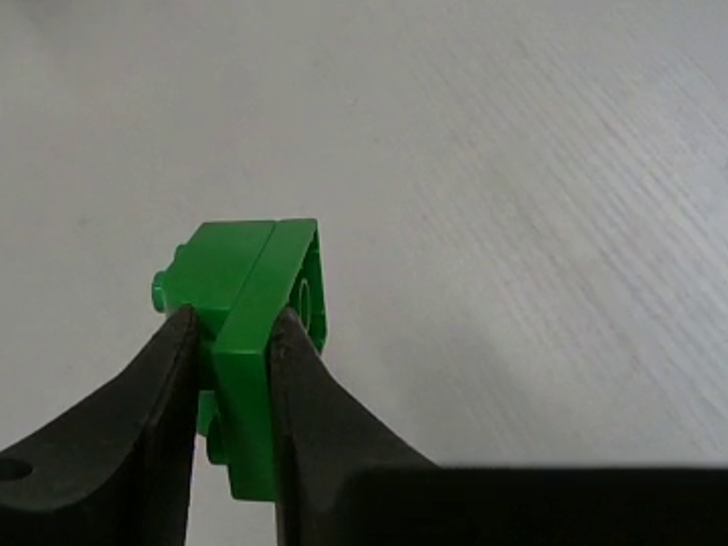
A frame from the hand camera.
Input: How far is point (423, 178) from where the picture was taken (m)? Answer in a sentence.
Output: From where the picture was taken, point (423, 178) is about 0.350 m away.
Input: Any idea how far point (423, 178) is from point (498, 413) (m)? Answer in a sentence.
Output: A straight line from point (423, 178) to point (498, 413) would be 0.103 m long.
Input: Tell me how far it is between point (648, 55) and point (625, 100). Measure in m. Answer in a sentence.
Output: The direct distance between point (648, 55) and point (625, 100) works out to 0.020 m.
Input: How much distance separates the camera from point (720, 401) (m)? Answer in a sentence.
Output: The estimated depth of point (720, 401) from the camera is 0.306 m.
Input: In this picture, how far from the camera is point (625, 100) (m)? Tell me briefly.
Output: The scene depth at point (625, 100) is 0.331 m.
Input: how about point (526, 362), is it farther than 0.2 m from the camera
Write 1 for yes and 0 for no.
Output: 1
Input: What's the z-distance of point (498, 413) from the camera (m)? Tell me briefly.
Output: The camera sees point (498, 413) at a depth of 0.327 m.
